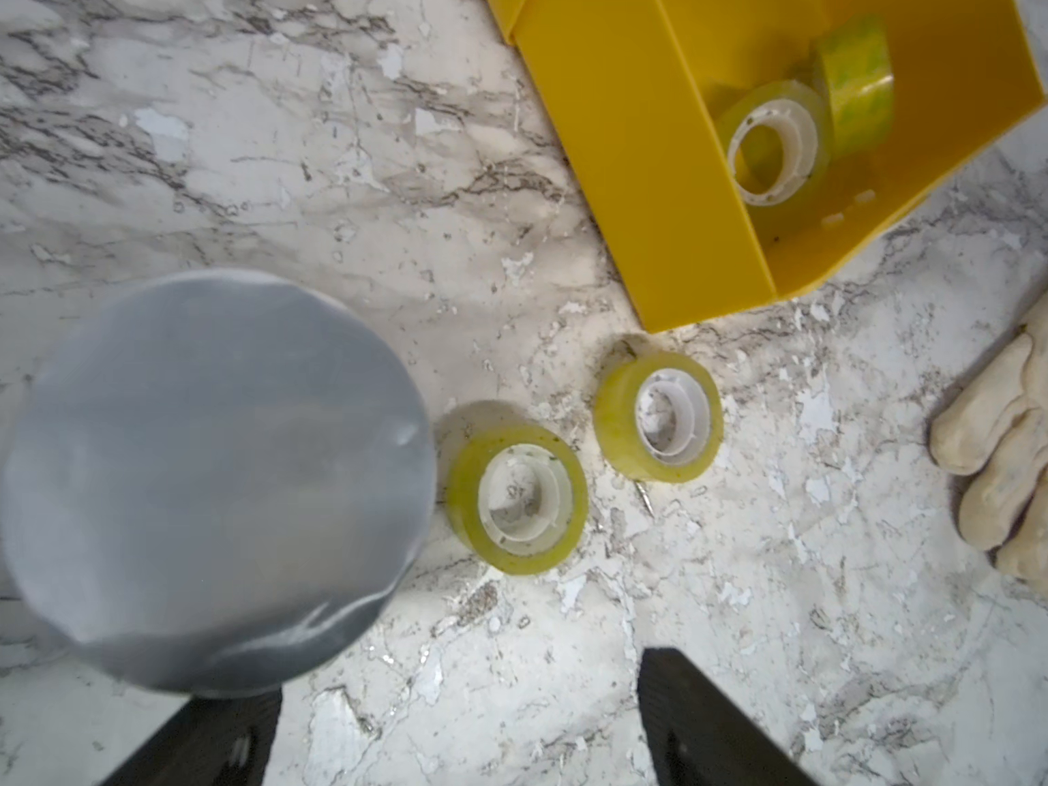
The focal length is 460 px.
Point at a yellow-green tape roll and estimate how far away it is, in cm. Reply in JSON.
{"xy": [517, 487], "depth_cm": 17.6}
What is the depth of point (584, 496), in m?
0.164
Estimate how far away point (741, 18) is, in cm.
22.3
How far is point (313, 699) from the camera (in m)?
0.150
